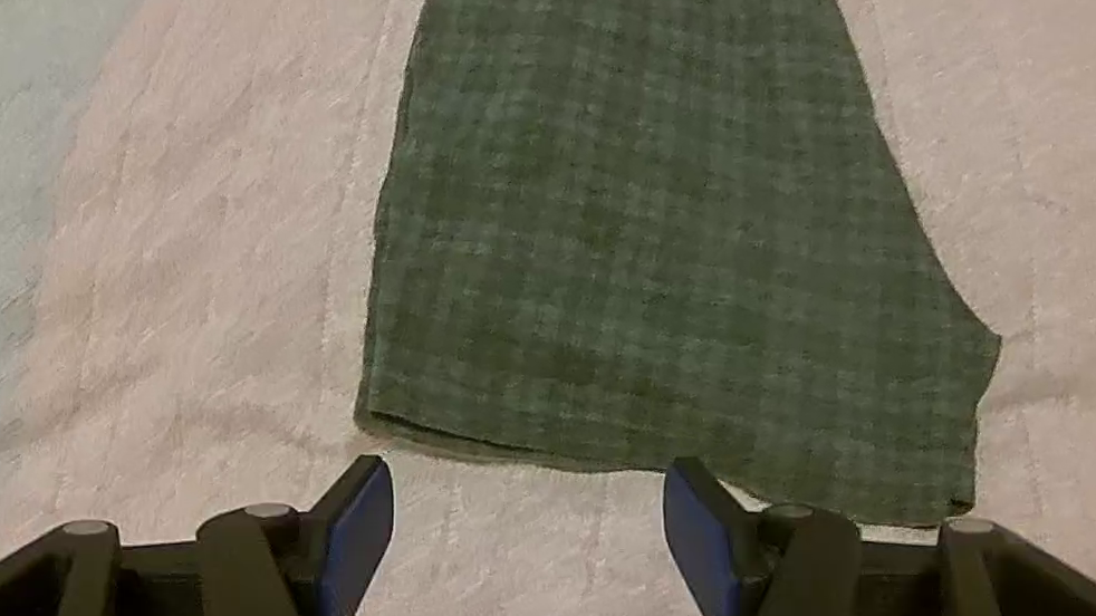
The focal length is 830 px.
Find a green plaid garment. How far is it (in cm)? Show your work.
Position in the image: (652, 239)
Edge pixels: (399, 115), (911, 204)
Size in the image = √((911 − 399)² + (204 − 115)²) = 520 px
True size ≈ 25.3 cm
Depth = focal length × true size / size in the image = 830 × 25.3 / 520 = 40.4 cm
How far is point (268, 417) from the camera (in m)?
0.36
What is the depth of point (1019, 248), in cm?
36.3
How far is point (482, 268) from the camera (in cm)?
37.0
